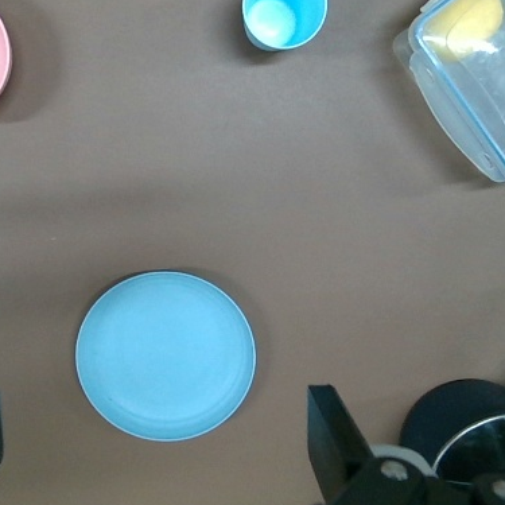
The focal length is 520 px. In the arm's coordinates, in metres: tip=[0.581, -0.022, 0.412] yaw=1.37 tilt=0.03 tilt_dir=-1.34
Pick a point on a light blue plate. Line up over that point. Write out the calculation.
Light blue plate: at (164, 342)
Spot straight below the gripper: (187, 209)
Offset right in the picture: about -0.027 m
Offset up in the picture: about -0.153 m
Picture right, in the arm's axes = (cos(yaw), sin(yaw)) = (cos(1.37), sin(1.37)) = (0.199, 0.980)
Picture up, in the arm's axes = (-sin(yaw), cos(yaw)) = (-0.980, 0.199)
Move = offset right * picture right + offset up * picture up = -0.027 * (0.199, 0.980) + (-0.153) * (-0.980, 0.199) = (0.145, -0.057) m
New position = tip + move = (0.581, -0.022) + (0.145, -0.057) = (0.726, -0.079) m
Distance to move = sqrt(0.145^2 + (-0.057)^2) = 0.156 m
Lined up before moving (within 0.02 m)? 0.156 >= 0.02, so no
